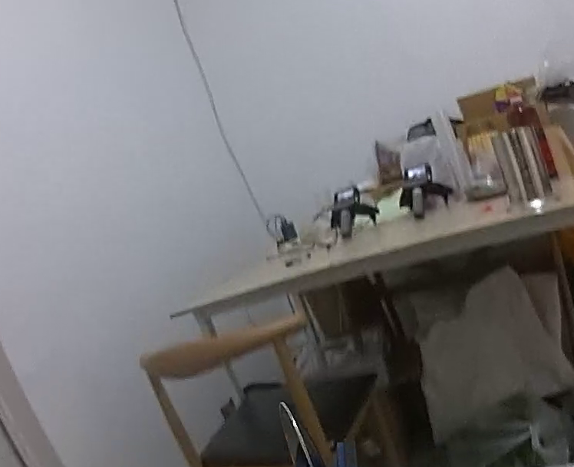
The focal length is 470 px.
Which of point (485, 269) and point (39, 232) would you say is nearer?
point (39, 232)

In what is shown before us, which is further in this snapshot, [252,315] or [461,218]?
[252,315]

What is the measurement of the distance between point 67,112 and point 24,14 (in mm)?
547

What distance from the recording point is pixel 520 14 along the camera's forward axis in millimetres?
1803

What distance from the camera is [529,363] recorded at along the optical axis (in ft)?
4.363

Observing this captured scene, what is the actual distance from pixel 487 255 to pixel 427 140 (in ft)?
1.785

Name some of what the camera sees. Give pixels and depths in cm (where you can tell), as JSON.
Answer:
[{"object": "metal spoon", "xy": [301, 445]}, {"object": "cluttered table", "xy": [420, 253], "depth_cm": 96.6}]

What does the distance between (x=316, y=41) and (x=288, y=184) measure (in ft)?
2.575

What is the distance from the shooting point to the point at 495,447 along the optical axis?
3.192 feet

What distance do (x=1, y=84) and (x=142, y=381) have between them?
1.314m

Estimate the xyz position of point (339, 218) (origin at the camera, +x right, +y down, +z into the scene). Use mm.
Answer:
(169, -50, 1531)

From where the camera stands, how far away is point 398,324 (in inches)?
64.63

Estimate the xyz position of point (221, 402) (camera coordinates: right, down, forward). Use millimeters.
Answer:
(-304, 742, 2010)

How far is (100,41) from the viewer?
6.727ft

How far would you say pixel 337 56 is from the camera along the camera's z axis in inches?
89.00

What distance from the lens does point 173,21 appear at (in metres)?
2.581

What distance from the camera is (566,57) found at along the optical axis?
1.537 meters

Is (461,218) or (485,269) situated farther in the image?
(485,269)
